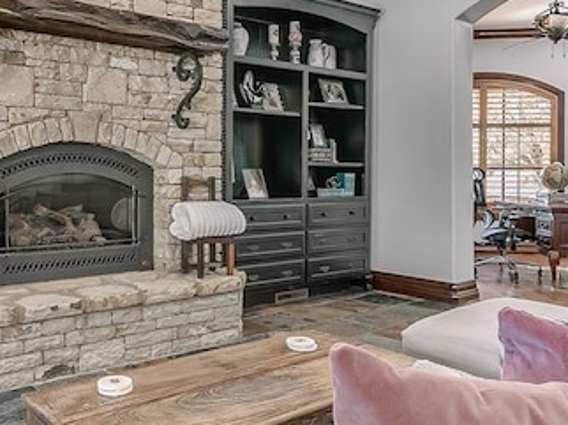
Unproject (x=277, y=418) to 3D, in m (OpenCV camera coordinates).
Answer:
(-0.02, 0.56, 1.69)

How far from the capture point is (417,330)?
2681 millimetres

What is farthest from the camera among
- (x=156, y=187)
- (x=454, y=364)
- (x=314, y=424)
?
(x=156, y=187)

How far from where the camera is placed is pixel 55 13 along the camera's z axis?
9.89 feet

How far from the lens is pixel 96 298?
3.19 meters

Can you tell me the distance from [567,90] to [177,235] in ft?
22.8

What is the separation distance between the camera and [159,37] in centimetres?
355

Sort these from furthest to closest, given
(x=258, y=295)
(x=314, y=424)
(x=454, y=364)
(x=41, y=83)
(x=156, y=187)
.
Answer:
1. (x=258, y=295)
2. (x=156, y=187)
3. (x=41, y=83)
4. (x=454, y=364)
5. (x=314, y=424)

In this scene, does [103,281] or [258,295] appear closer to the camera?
[103,281]

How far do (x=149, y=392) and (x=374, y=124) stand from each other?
4337mm

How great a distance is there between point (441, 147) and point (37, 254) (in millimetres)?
3373

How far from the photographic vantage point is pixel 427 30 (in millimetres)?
5271

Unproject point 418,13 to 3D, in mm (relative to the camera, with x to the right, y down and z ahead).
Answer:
(1146, -1726, 5316)

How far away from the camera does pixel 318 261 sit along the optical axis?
5.30 m

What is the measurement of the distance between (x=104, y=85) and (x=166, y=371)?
218 cm

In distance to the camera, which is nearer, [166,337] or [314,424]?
[314,424]

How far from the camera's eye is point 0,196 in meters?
3.26

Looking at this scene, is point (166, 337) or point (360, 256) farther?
point (360, 256)

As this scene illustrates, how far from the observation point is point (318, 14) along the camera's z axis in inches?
206

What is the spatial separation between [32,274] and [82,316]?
0.52m

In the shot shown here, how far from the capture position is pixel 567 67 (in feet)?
28.7

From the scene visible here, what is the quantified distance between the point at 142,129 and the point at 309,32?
2593mm

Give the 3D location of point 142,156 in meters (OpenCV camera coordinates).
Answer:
(-0.92, -0.36, 3.82)
